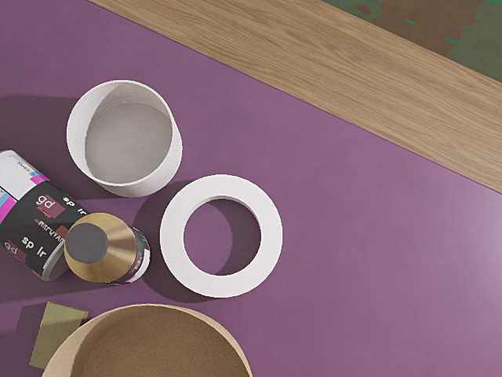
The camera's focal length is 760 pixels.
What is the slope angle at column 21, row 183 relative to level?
approximately 34 deg
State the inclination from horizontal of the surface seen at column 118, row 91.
approximately 90 deg
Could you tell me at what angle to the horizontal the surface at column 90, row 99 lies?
approximately 90 deg
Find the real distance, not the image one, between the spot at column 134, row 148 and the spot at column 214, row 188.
approximately 9.2 cm
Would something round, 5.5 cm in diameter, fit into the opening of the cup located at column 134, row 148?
yes
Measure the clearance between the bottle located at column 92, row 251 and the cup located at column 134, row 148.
approximately 2.9 cm
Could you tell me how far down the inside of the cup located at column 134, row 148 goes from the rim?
approximately 7.3 cm
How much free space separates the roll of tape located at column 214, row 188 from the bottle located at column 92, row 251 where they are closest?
approximately 1.2 cm
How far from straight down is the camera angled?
approximately 8 deg
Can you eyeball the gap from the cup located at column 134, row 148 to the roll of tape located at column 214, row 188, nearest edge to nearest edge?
approximately 1.8 cm
